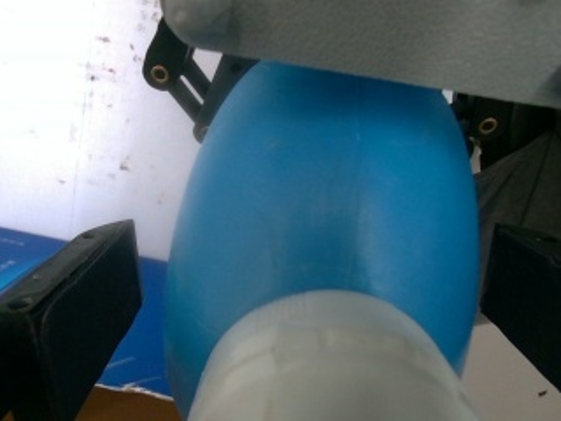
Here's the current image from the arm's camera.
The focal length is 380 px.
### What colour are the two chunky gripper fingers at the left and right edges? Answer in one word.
Black

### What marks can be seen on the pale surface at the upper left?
It has scattered small dark and reddish specks and smudges.

### i need the depth for the bottle @ column 321, row 218
Answer in cm.
7.0 centimetres

### Can you estimate how far the spot at pixel column 430, row 286 is from the spot at pixel column 55, row 237? Answer in cm.
36.0 centimetres

### How far does the spot at pixel column 525, row 283 lie from the point of view of this shot? Answer in cm.
8.4 centimetres

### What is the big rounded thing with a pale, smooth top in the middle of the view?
A plastic bottle with a cap

